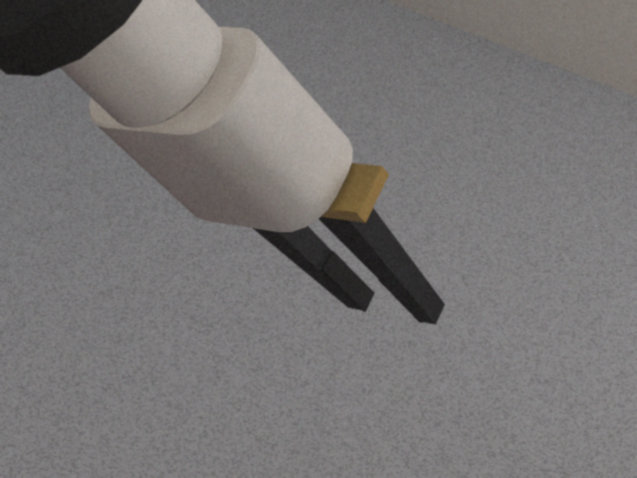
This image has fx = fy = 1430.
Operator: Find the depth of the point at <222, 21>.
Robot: 3.52 meters
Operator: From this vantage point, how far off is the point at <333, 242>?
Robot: 2.69 meters
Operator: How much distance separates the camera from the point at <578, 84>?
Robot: 3.30 meters
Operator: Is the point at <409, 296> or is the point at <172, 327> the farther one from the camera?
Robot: the point at <172, 327>
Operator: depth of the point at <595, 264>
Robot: 2.66 meters
